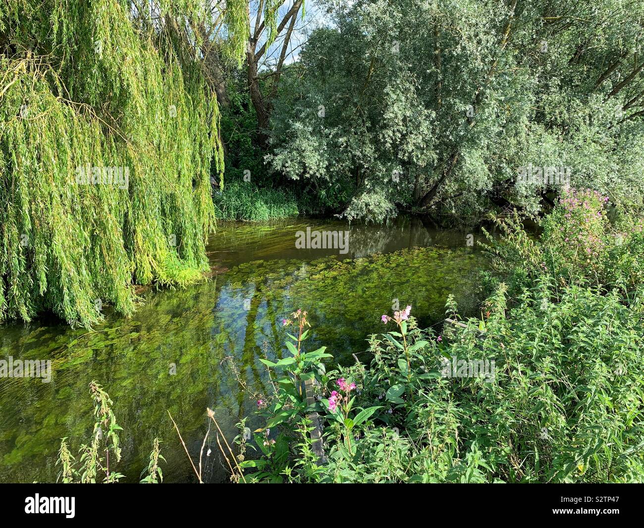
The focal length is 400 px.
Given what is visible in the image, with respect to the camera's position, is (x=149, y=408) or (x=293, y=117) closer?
(x=149, y=408)

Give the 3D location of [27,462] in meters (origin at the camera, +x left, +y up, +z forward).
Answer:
(2.51, -1.69, 3.43)

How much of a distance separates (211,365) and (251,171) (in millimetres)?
11351

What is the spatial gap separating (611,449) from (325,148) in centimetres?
1112

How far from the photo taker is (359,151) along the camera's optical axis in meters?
12.1

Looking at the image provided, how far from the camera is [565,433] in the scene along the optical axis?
2203mm

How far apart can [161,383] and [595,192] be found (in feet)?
24.4

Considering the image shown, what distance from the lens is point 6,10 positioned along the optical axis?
4.77 meters

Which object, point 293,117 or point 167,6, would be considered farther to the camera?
point 293,117

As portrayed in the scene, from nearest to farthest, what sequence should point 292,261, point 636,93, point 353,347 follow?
1. point 353,347
2. point 292,261
3. point 636,93

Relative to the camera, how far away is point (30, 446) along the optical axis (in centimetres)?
363

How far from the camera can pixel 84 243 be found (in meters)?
5.36

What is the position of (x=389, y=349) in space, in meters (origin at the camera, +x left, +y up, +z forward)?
(-0.58, -0.74, 3.47)

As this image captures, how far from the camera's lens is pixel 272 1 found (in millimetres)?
9094

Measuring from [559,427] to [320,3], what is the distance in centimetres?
1263

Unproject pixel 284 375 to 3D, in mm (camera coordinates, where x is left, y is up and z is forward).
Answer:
(452, -1323, 4789)

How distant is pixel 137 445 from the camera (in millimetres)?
3705

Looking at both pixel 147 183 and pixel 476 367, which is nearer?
pixel 476 367

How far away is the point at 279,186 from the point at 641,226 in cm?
1152

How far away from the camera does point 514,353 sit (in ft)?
9.37

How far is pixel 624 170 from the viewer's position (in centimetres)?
1112

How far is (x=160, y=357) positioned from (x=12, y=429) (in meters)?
1.65

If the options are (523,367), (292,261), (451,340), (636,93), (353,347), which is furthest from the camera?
(636,93)
